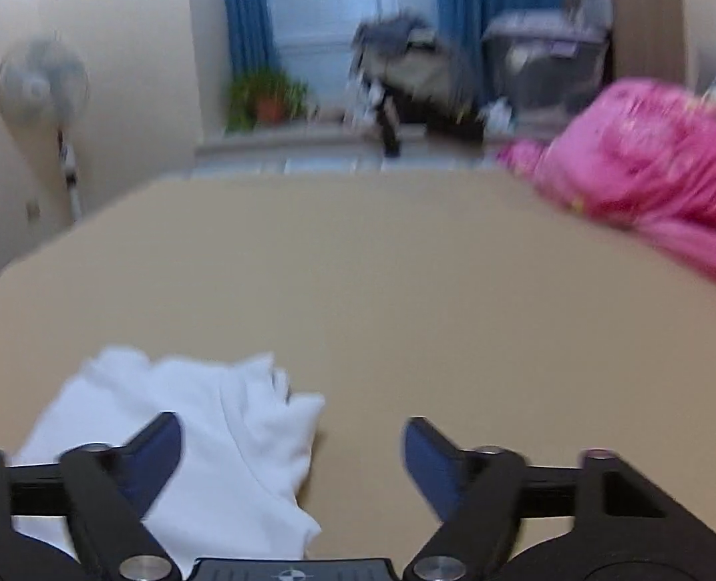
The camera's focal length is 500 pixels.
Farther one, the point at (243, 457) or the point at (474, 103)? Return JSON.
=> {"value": "point at (474, 103)"}
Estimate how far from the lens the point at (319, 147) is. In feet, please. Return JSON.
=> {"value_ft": 7.1}
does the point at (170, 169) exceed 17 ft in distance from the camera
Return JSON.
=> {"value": false}
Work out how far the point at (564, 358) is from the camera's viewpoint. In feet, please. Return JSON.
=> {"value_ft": 1.8}
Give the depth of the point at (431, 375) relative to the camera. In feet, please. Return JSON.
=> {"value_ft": 1.8}
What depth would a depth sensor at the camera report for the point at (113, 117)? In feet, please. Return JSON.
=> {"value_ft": 6.7}
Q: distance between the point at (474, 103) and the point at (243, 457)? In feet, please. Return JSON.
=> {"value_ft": 7.8}
